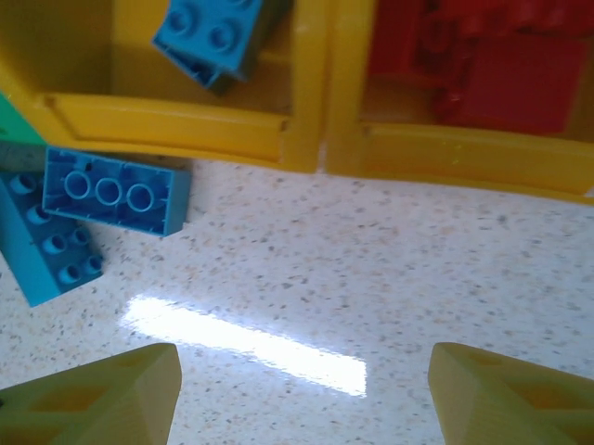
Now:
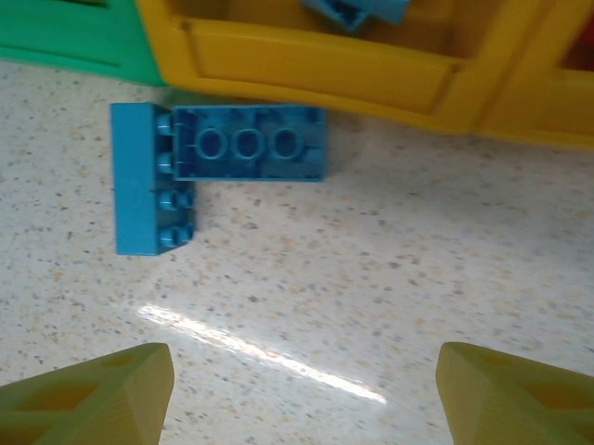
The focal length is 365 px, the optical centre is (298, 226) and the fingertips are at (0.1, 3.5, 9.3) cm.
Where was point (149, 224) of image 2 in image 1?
[43, 270]
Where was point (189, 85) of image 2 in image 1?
[70, 146]
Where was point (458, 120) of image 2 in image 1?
[302, 164]
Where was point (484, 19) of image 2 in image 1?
[295, 83]
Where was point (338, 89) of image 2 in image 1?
[195, 144]
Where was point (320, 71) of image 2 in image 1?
[174, 132]
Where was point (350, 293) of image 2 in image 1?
[251, 312]
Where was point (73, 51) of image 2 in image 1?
out of view
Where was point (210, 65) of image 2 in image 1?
[82, 130]
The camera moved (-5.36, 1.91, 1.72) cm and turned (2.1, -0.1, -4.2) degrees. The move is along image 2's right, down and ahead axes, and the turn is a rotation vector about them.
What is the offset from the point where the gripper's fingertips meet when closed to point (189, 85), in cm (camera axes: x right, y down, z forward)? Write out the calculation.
Same point in image 1: (70, 146)
Lens distortion: small
With the camera's turn undone = (70, 146) rotated by (-2.1, 0.1, 4.2) degrees = (79, 144)
Parallax in x = 79 - 189 = -110 px
Pixels from centre = 79 - 298 = -219 px
Depth = (focal length * move right - pixels from centre * move ahead) / parallax = (365 * (-5.36) - (-219) * 1.72) / (-110) = (-1956.4 - (-376.68)) / (-110) = -1579.72 / (-110) = 14.4 cm
Right of the camera = (x - centre x) * depth / focal length = (189 - 298) * 14.4 / 365 = -4.3 cm
Down from the camera = (y - centre y) * depth / focal length = (85 - 226) * 14.4 / 365 = -5.6 cm
Offset = (right, down, depth) - fingertips = (-4.3, -5.6, 14.4) - (0.1, 3.5, 9.3) = (-4.4, -9.1, 5.1) cm
Is that point where the fingertips would close? no
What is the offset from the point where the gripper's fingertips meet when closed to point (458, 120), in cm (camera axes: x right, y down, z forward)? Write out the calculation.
Same point in image 1: (302, 164)
Lens distortion: small
With the camera's turn undone = (302, 164) rotated by (-2.1, 0.1, 4.2) degrees = (307, 178)
Parallax in x = 307 - 458 = -151 px
Pixels from centre = 307 - 298 = 9 px
Depth = (focal length * move right - pixels from centre * move ahead) / parallax = (365 * (-5.36) - 9 * 1.72) / (-151) = (-1956.4 - 15.48) / (-151) = -1971.88 / (-151) = 13.1 cm
Right of the camera = (x - centre x) * depth / focal length = (458 - 298) * 13.1 / 365 = 5.7 cm
Down from the camera = (y - centre y) * depth / focal length = (120 - 226) * 13.1 / 365 = -3.8 cm
Offset = (right, down, depth) - fingertips = (5.7, -3.8, 13.1) - (0.1, 3.5, 9.3) = (5.6, -7.3, 3.8) cm
Is that point where the fingertips would close? no
